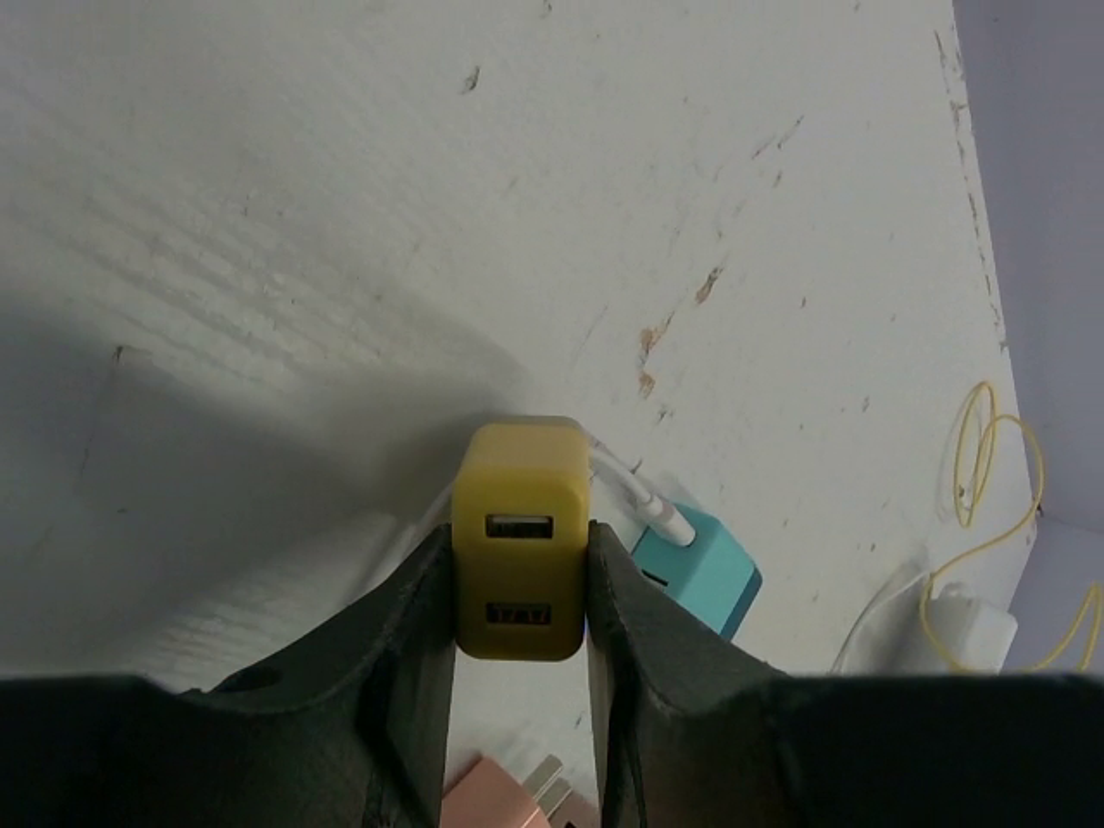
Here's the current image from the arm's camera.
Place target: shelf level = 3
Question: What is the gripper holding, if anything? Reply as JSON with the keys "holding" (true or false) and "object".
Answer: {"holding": true, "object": "yellow USB charger"}

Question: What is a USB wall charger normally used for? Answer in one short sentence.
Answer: It is used to power or recharge devices such as phones from a wall outlet.

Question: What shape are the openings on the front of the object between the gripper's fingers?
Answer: Rectangular slots

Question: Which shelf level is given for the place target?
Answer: Level 3

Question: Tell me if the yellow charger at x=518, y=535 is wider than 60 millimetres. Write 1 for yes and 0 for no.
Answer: 0

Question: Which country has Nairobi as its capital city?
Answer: Kenya

